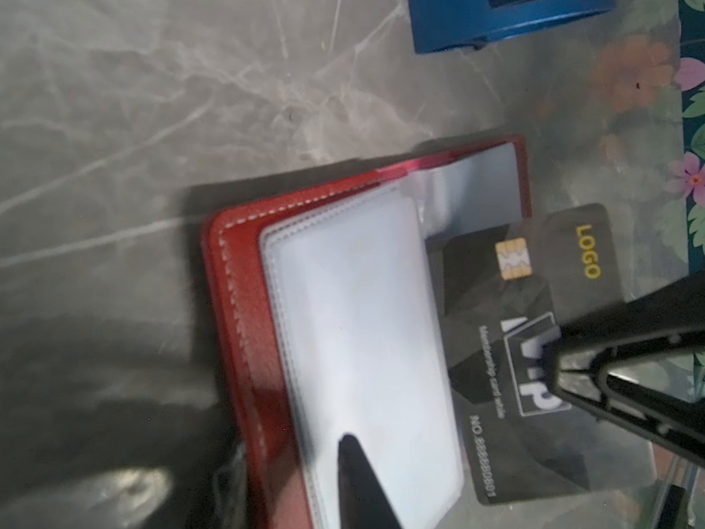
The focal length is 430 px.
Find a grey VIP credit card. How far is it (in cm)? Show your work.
Position in the image: (527, 275)
Edge pixels: (515, 224), (564, 494)
Size in the image = √((564 − 515)² + (494 − 224)²) = 274 px
Actual size ≈ 8.1 cm
Distance = focal length × actual size ÷ size in the image = 430 × 8.1 ÷ 274 = 12.7 cm
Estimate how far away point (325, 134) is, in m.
0.117
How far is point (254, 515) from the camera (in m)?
0.094
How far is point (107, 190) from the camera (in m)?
0.080
